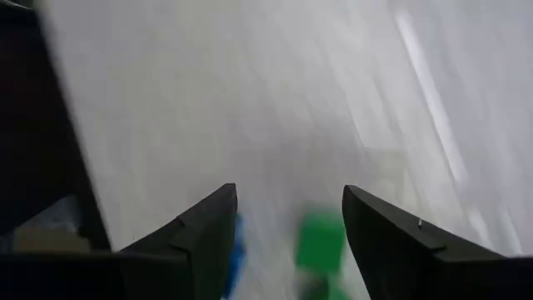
remaining stroke from the jaw tips to the green block seen at 321,242 (centimeters): 4.5
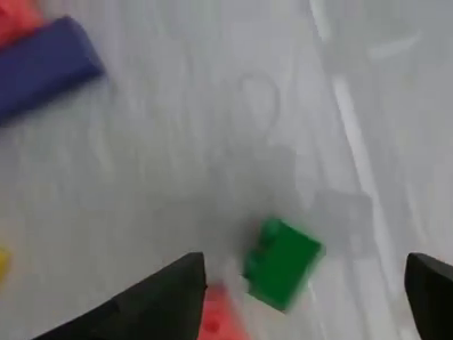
remaining stroke from the jaw tips to the small green block seen at 282,262 (centimeters): 3.4
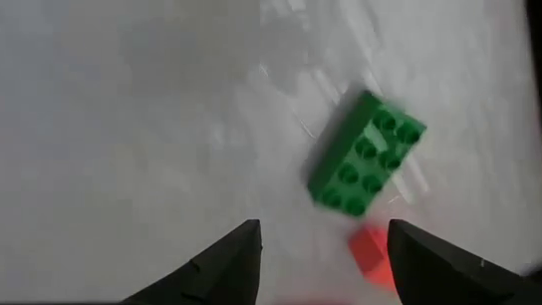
remaining stroke from the jaw tips to the long green block seen at 365,154 (centimeters): 6.0
